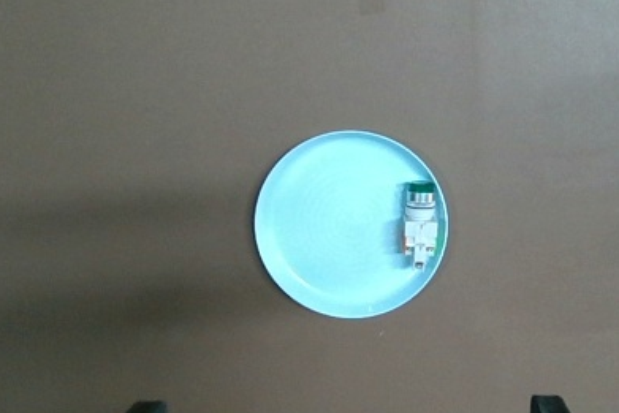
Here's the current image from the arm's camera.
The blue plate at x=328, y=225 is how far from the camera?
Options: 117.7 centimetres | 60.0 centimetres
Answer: 60.0 centimetres
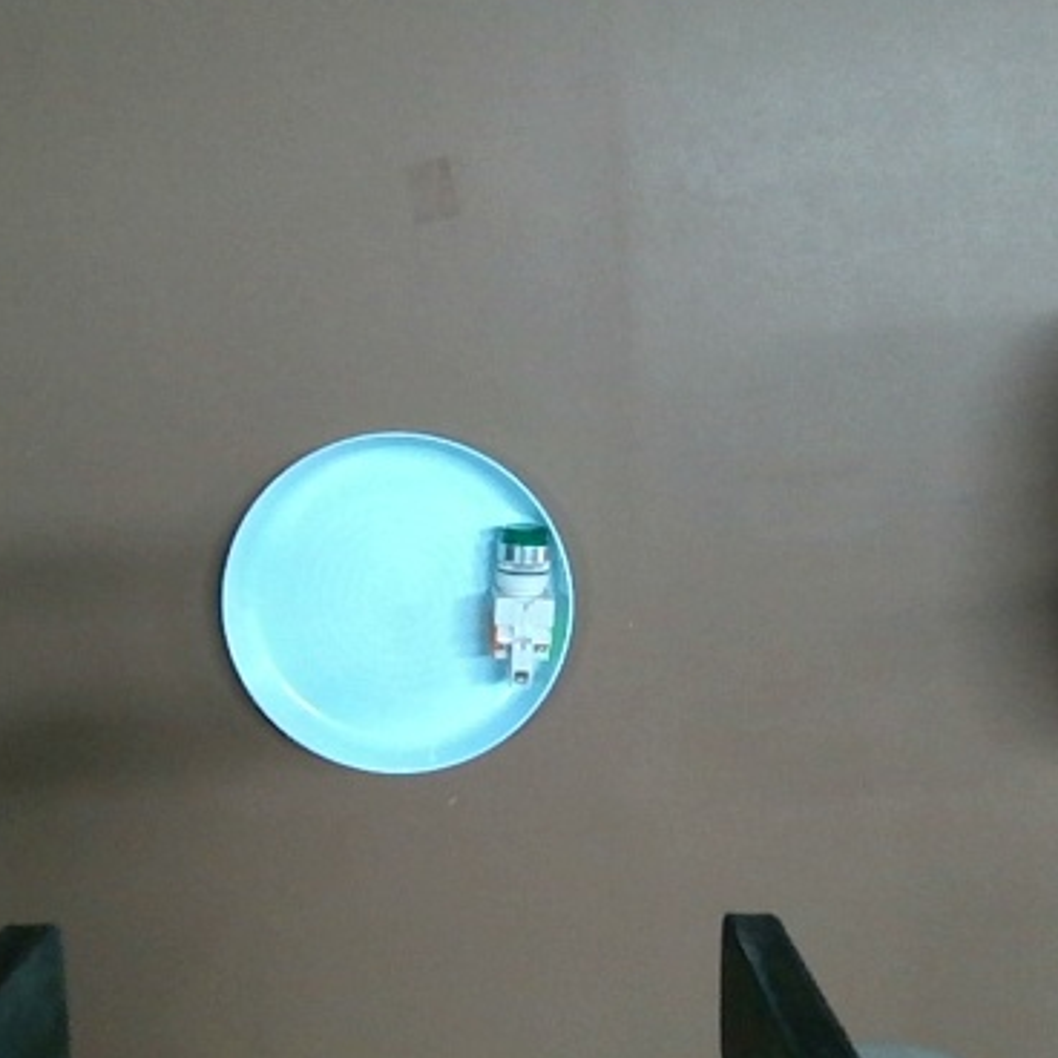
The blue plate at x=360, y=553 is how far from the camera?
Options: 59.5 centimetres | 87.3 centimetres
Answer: 59.5 centimetres
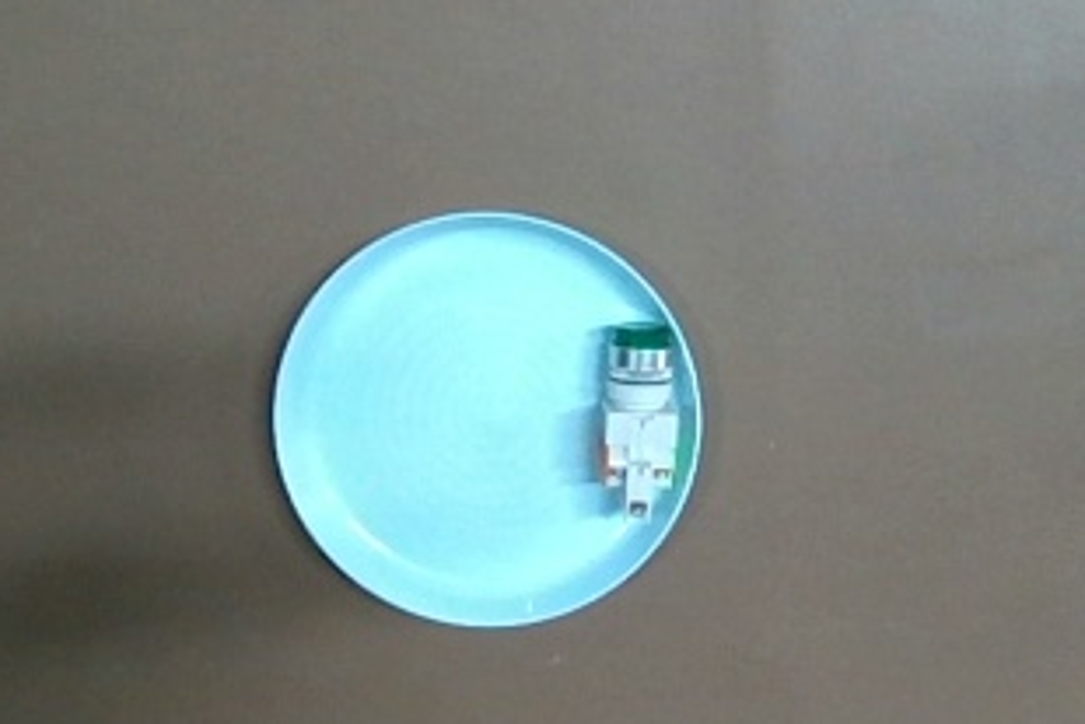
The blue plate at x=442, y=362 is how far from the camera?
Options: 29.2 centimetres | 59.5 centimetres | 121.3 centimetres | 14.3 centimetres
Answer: 59.5 centimetres
